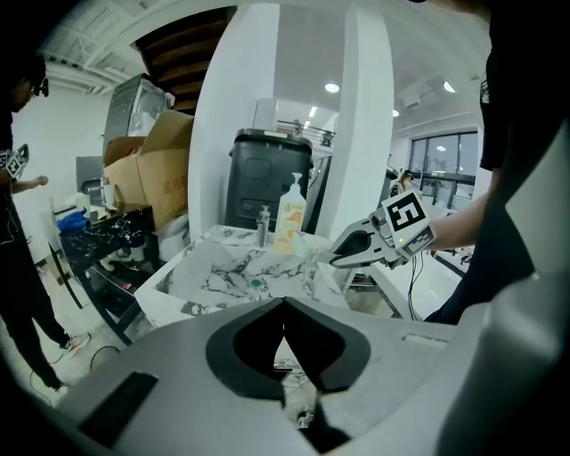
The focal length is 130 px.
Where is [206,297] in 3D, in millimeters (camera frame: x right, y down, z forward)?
(-267, 239, 391)

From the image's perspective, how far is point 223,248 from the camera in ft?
1.692

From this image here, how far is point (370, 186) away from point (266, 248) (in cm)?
54.9

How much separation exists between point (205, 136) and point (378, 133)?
3.050 feet

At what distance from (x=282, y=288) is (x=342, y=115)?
2.998 ft

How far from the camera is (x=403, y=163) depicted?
4478 mm

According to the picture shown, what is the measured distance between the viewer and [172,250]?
951mm

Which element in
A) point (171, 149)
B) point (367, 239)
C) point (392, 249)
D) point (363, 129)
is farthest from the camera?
point (171, 149)

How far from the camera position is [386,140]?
1.551ft

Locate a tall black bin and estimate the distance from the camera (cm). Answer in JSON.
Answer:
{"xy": [266, 178], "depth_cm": 80.9}

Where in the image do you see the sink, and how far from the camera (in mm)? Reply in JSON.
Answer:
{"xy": [222, 272], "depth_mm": 535}

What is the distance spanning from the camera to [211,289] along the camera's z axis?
431 mm

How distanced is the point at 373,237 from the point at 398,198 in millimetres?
82

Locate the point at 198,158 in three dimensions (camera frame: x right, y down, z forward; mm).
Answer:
(-526, -428, 683)

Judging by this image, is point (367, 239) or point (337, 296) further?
point (337, 296)

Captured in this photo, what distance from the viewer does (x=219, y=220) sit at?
1.145 m

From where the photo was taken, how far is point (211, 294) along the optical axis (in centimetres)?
41.2

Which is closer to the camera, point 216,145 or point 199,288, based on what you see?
point 199,288

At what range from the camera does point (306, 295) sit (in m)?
0.465
